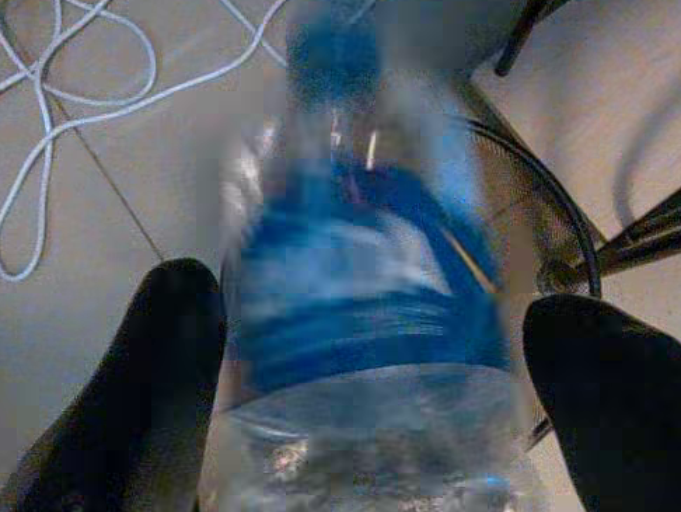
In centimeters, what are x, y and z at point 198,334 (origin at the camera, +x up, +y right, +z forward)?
(-1.2, -2.2, 8.7)

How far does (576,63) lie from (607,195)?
0.138 metres

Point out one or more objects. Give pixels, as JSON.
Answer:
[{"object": "clear plastic bottle", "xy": [365, 356]}]

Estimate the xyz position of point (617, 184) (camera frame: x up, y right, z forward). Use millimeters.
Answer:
(69, 269, 554)

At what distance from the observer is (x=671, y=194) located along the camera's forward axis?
0.546 metres

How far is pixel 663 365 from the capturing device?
72 millimetres

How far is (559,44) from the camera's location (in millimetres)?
578

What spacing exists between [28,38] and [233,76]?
249 millimetres

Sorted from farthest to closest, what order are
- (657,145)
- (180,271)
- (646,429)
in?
(657,145) > (180,271) > (646,429)

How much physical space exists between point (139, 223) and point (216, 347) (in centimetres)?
56.3

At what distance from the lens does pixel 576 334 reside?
8.9 centimetres

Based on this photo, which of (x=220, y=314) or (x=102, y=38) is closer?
(x=220, y=314)

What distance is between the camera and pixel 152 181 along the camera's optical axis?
62.2 cm

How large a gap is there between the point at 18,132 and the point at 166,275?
2.157 ft

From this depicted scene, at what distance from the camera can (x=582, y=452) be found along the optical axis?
0.277ft

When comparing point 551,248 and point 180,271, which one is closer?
point 180,271

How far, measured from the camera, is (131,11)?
64.9 centimetres

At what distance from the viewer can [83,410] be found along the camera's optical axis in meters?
0.065
